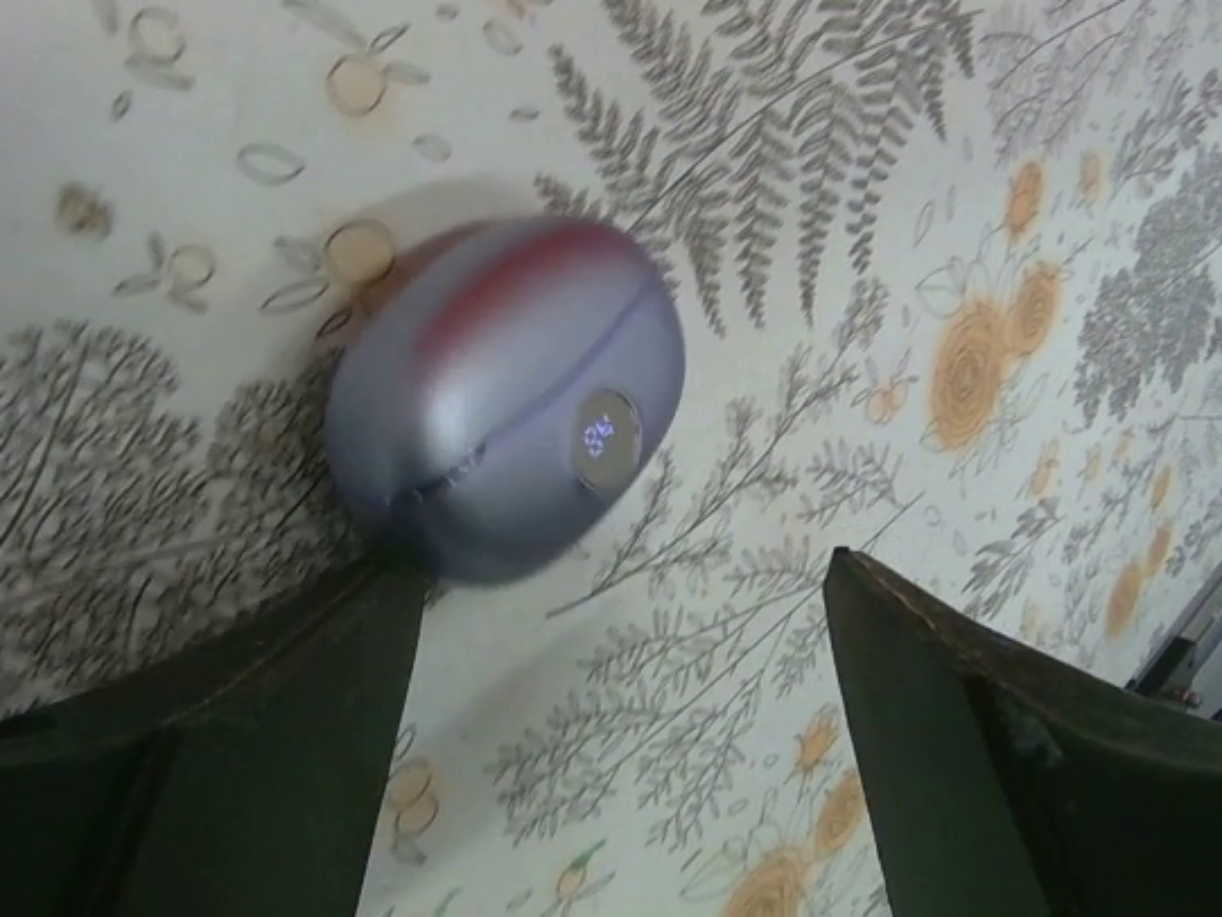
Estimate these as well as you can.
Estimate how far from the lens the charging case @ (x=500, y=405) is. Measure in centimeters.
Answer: 12.1cm
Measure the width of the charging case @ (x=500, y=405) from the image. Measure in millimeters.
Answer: 60mm
